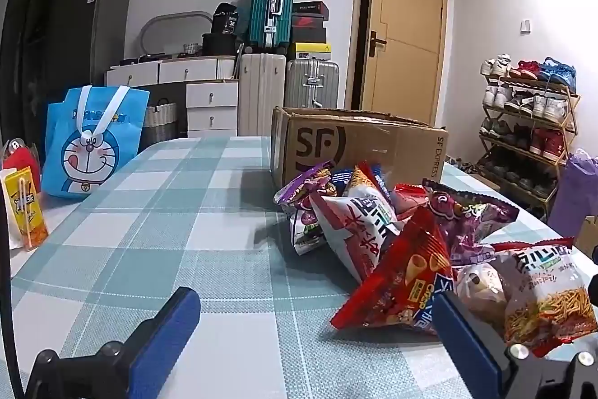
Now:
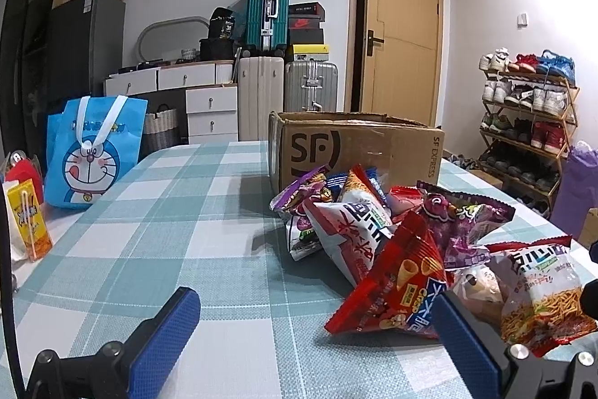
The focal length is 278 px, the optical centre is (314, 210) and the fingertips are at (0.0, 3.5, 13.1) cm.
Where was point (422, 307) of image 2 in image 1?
[429, 303]
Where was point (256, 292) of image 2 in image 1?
[258, 286]
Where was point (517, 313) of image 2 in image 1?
[522, 312]
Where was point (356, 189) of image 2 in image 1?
[362, 184]
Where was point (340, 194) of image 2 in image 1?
[345, 189]
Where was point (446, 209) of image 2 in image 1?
[451, 208]
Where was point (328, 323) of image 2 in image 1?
[334, 318]
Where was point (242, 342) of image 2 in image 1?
[244, 337]
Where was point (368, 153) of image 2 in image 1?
[373, 150]
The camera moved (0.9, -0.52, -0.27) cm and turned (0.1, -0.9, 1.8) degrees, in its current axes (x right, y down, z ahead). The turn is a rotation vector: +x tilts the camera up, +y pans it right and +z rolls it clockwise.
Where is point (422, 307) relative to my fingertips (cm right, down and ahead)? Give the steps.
Same point in image 1: (429, 303)
Lens distortion: too large to triangulate
Depth ≈ 17.0 cm
Right of the camera ≈ 7.3 cm
Down from the camera ≈ 6.5 cm
From the fingertips = (right, down, depth) − fingertips = (7.3, 6.5, 17.0) − (0.0, 3.5, 13.1) = (7.3, 3.0, 3.9) cm
If I closed now, would that point be between the fingertips? no
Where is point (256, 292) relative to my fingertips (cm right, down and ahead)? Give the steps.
Same point in image 1: (258, 286)
Lens distortion: small
Corrected for the turn = (258, 286) rotated by (-0.1, 0.9, -1.8) degrees = (265, 288)
Parallax in x = 265 − 256 = 9 px, too small to triangulate
Depth ≈ 23.3 cm
Right of the camera ≈ -5.2 cm
Down from the camera ≈ 7.2 cm
From the fingertips = (right, down, depth) − fingertips = (-5.2, 7.2, 23.3) − (0.0, 3.5, 13.1) = (-5.2, 3.7, 10.2) cm
If I closed now, would that point be between the fingertips? no
